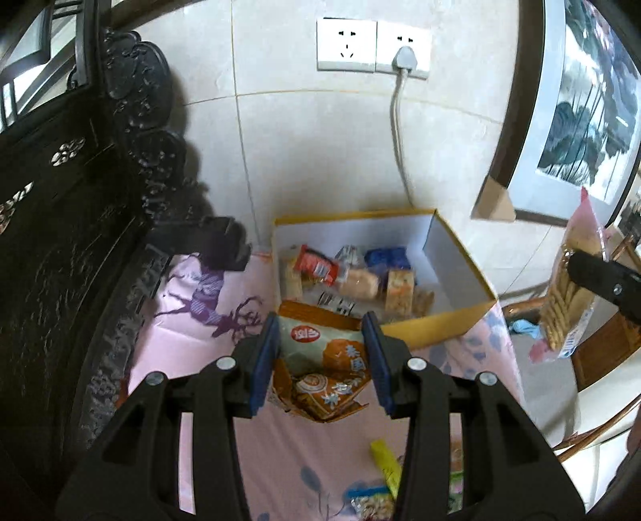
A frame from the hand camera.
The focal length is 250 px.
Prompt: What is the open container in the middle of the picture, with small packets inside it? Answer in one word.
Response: Box

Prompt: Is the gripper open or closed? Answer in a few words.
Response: Open, with its jaws apart.

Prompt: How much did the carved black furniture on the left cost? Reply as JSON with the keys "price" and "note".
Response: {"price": null, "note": "The price can't be told from the photo."}

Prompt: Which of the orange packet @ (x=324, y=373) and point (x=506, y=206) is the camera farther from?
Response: point (x=506, y=206)

